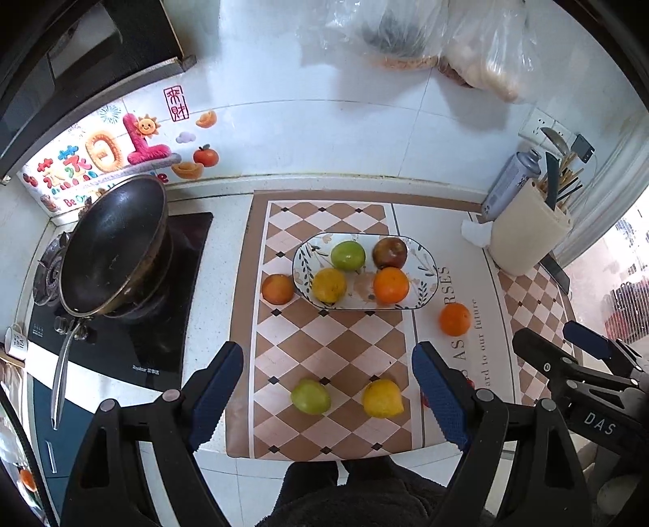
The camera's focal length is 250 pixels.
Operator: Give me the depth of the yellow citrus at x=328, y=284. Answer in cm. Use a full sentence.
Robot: The yellow citrus at x=328, y=284 has a depth from the camera of 39.9 cm.
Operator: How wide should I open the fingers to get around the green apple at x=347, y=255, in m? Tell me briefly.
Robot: Measured across, the green apple at x=347, y=255 comes to 0.063 m.
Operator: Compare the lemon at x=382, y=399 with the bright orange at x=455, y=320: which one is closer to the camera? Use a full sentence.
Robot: Looking at the lemon at x=382, y=399 and the bright orange at x=455, y=320, what sits nearer the lens is the lemon.
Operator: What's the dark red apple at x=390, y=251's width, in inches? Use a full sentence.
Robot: The dark red apple at x=390, y=251 has a width of 2.5 in.
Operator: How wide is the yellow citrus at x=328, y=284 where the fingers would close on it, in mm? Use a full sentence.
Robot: A grasp on the yellow citrus at x=328, y=284 requires a jaw opening of about 57 mm.
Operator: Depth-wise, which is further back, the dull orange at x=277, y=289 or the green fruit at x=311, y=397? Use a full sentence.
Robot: Between the dull orange at x=277, y=289 and the green fruit at x=311, y=397, the greater distance from the camera belongs to the dull orange.
